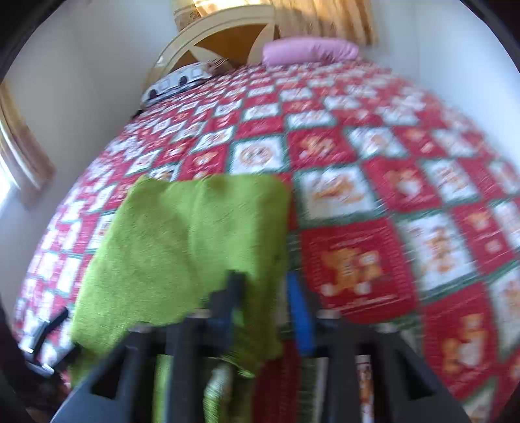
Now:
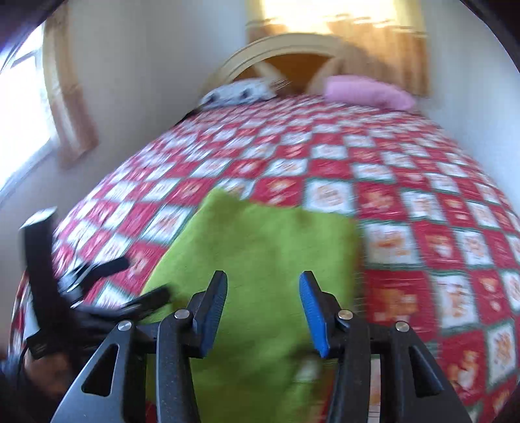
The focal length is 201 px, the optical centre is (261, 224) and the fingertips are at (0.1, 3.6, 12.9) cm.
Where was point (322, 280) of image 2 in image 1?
[235, 257]
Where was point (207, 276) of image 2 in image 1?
[120, 275]
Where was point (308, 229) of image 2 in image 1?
[221, 197]
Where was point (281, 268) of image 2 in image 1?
[190, 249]
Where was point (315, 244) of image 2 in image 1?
[228, 212]
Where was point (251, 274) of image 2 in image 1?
[156, 265]
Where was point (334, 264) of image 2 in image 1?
[249, 233]
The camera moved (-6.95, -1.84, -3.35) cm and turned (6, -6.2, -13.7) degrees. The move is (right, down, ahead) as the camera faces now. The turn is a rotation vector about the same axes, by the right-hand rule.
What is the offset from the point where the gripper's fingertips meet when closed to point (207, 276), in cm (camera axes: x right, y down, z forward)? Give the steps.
In image 1: (120, 275)
Lens distortion: too large to triangulate
Estimated depth ≈ 19.4 cm
Right of the camera ≈ -5.5 cm
Down from the camera ≈ 5.3 cm
Offset = (right, down, depth) - fingertips = (-5.5, 5.3, 19.4) - (0.1, 3.6, 12.9) = (-5.6, 1.7, 6.5) cm
Would the fingertips close on that exact spot? no
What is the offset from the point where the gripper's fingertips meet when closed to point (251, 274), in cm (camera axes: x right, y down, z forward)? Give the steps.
In image 1: (156, 265)
Lens distortion: too large to triangulate
Estimated depth ≈ 19.3 cm
Right of the camera = (x - centre x) * depth / focal length = (251 - 261) * 19.3 / 201 = -1.0 cm
Down from the camera = (y - centre y) * depth / focal length = (274 - 224) * 19.3 / 201 = 4.8 cm
Offset = (right, down, depth) - fingertips = (-1.0, 4.8, 19.3) - (0.1, 3.6, 12.9) = (-1.1, 1.2, 6.4) cm
Would the fingertips close on that exact spot? no
